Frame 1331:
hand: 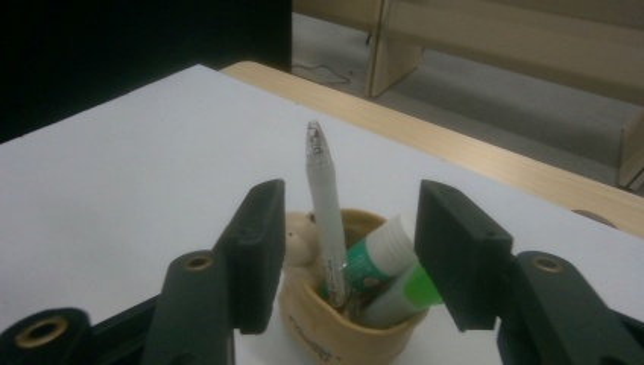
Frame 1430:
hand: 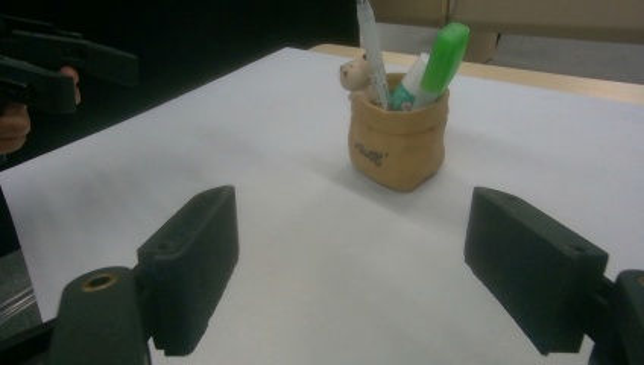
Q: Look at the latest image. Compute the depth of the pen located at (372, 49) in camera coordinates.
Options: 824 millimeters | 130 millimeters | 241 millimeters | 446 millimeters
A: 241 millimeters
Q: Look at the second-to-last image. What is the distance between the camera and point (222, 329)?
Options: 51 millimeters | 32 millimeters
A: 51 millimeters
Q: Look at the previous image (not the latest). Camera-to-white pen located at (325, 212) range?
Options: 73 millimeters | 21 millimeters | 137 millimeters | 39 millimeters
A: 137 millimeters
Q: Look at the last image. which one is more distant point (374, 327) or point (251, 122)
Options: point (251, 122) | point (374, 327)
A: point (251, 122)
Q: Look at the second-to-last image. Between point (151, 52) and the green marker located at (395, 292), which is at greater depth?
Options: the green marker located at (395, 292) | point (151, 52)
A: point (151, 52)
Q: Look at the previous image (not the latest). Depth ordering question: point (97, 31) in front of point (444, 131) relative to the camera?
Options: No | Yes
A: No
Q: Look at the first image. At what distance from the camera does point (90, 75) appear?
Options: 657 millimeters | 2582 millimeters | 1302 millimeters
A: 657 millimeters
